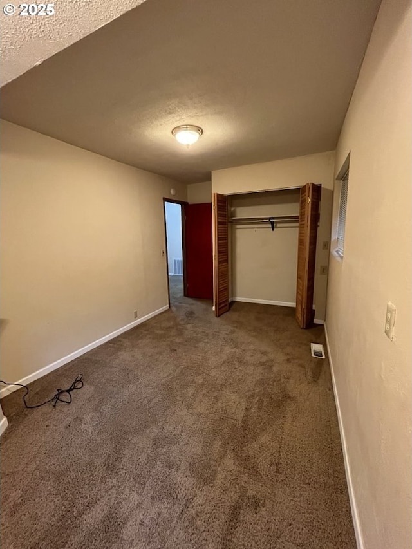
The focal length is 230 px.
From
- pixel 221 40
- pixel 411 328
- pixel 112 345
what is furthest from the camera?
pixel 112 345

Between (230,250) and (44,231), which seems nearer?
(44,231)

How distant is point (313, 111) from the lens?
2.03 meters

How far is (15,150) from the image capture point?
212 centimetres

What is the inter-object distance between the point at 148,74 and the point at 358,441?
2439 mm

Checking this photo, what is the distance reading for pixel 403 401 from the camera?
68cm

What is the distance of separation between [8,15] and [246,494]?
2.42 m

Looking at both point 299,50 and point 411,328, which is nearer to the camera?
point 411,328

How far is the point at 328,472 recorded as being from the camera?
4.52 ft

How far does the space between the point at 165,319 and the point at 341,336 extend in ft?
8.97

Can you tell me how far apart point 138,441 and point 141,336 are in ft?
5.78

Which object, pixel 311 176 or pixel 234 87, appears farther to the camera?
pixel 311 176

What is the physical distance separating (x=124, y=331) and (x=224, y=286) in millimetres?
1808

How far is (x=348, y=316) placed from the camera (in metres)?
1.58

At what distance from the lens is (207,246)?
191 inches

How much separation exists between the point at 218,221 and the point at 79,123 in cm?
216

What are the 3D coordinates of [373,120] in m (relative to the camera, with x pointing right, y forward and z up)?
(0.84, 1.16, 0.77)

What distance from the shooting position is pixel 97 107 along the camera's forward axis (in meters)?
1.87

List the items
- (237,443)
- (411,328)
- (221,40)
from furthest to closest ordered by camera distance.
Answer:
(237,443) → (221,40) → (411,328)

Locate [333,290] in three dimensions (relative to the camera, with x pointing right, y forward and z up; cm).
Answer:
(143, 260, -18)

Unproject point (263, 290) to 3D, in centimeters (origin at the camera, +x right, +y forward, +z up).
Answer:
(112, 450, -31)

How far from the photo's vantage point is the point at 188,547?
1.06 meters

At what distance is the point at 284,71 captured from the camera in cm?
151
